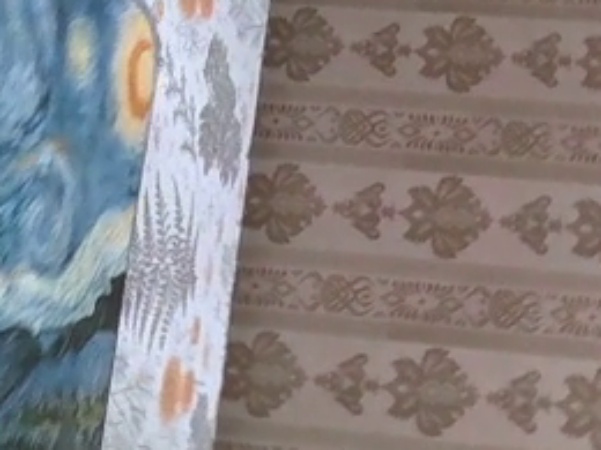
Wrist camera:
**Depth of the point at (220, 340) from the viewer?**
From the viewpoint of this photo, the point at (220, 340) is 66.4 centimetres away.

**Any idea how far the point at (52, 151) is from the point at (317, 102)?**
The point at (317, 102) lies at a distance from the point at (52, 151) of about 60.0 centimetres.

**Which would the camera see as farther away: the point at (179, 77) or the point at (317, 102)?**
Comparing the point at (179, 77) with the point at (317, 102), the object at greater depth is the point at (317, 102).

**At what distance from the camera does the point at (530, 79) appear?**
From where the picture was taken, the point at (530, 79) is about 74.8 centimetres away.

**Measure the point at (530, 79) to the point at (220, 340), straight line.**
Measured point to point, the point at (530, 79) and the point at (220, 340) are 33.6 centimetres apart.

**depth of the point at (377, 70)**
Relative to the camera, the point at (377, 70) sits at a depth of 76.6 centimetres.

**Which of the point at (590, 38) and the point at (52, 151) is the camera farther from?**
In this photo, of the point at (590, 38) and the point at (52, 151), the more distant one is the point at (590, 38).

